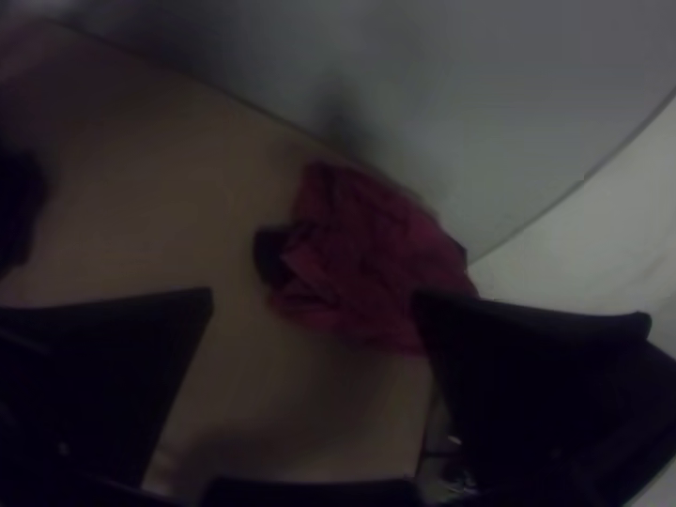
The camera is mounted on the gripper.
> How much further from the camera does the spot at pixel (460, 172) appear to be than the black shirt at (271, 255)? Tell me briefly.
12.2 inches.
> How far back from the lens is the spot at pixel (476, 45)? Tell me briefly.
Approximately 17.8 inches.
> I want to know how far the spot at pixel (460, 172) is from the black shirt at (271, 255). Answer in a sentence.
My estimate is 20.3 inches.
